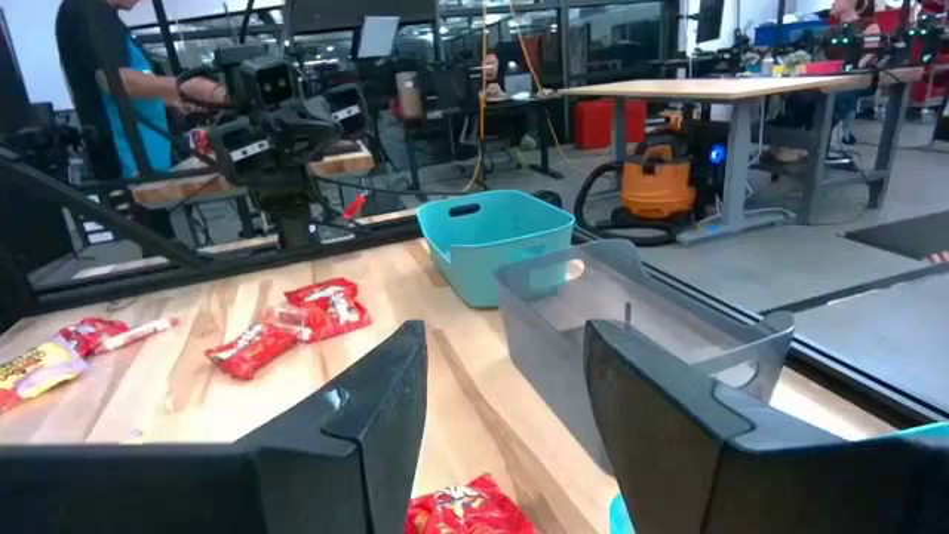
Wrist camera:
To be in line with the red shiny candy packet located at (264, 341), the fingertips should slide 213 mm left.
The forward offset of the red shiny candy packet located at (264, 341) from the gripper's fingertips along the tool axis is 319 mm.
